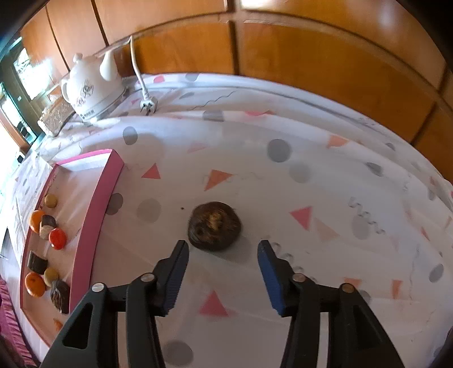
Q: Which border of the frame, right or left, lies nearest the pink-rimmed tray @ <82, 182>?
A: left
Q: Does the left side of the frame lie nearer to the pink-rimmed tray @ <82, 182> than the right side does?
A: yes
